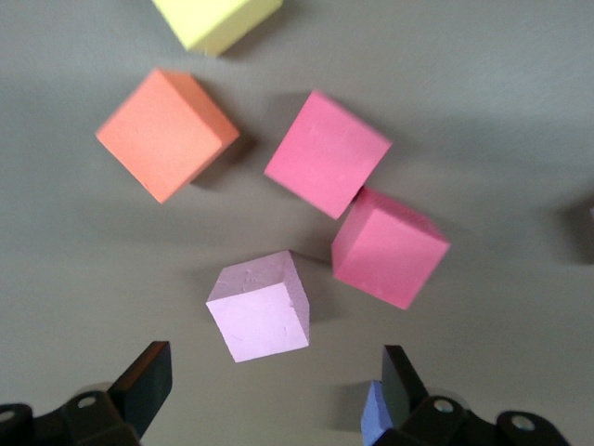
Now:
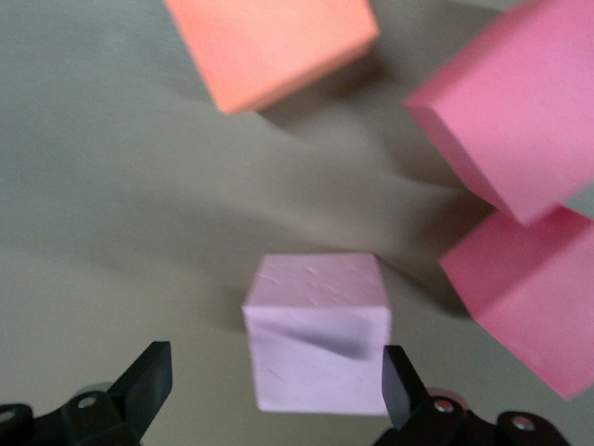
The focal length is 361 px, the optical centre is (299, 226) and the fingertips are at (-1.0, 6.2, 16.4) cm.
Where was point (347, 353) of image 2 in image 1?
[272, 315]
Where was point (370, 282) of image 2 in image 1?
[279, 269]
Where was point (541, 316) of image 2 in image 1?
[369, 265]
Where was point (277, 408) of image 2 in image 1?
[245, 359]
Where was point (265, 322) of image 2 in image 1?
[220, 308]
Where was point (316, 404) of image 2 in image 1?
[266, 350]
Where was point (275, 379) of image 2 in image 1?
[238, 341]
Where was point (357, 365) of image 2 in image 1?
[280, 321]
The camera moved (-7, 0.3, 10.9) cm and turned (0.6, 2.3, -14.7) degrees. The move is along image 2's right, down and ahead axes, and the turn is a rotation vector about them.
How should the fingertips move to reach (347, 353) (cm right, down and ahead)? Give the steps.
Match in image 1: (272, 315)
Lens distortion: small
Corrected for the turn = (272, 315) rotated by (-0.6, -2.3, 14.7) degrees = (235, 308)
Parallax in x = 235 - 347 = -112 px
Pixels from centre = 235 - 299 = -64 px
Depth = (focal length * move right - pixels from centre * move ahead) / parallax = (361 * (-7) - (-64) * 10.9) / (-112) = (-2527 - (-697.6)) / (-112) = -1829.4 / (-112) = 16.3 cm
Right of the camera = (x - centre x) * depth / focal length = (347 - 299) * 16.3 / 361 = 2.2 cm
Down from the camera = (y - centre y) * depth / focal length = (353 - 226) * 16.3 / 361 = 5.7 cm
Offset = (right, down, depth) - fingertips = (2.2, 5.7, 16.3) - (-1.0, 6.2, 16.4) = (3.2, -0.5, -0.1) cm
Between the fingers? maybe
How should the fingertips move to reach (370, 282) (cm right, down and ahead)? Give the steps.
Match in image 1: (279, 269)
Lens distortion: small
Corrected for the turn = (279, 269) rotated by (-0.6, -2.3, 14.7) degrees = (254, 265)
Parallax in x = 254 - 370 = -116 px
Pixels from centre = 254 - 299 = -45 px
Depth = (focal length * move right - pixels from centre * move ahead) / parallax = (361 * (-7) - (-45) * 10.9) / (-116) = (-2527 - (-490.5)) / (-116) = -2036.5 / (-116) = 17.6 cm
Right of the camera = (x - centre x) * depth / focal length = (370 - 299) * 17.6 / 361 = 3.5 cm
Down from the camera = (y - centre y) * depth / focal length = (282 - 226) * 17.6 / 361 = 2.7 cm
Offset = (right, down, depth) - fingertips = (3.5, 2.7, 17.6) - (-1.0, 6.2, 16.4) = (4.5, -3.5, 1.2) cm
Between the fingers? no
